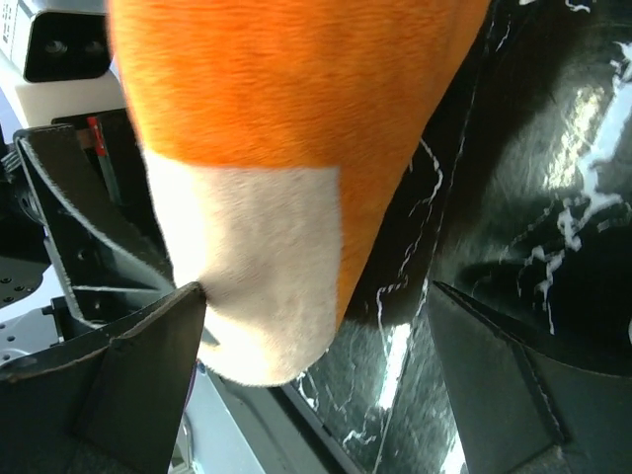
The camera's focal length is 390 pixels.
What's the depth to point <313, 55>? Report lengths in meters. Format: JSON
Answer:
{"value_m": 0.09}
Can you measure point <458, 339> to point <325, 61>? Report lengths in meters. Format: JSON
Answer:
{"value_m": 0.09}
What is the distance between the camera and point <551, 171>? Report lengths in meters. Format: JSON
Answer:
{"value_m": 0.11}
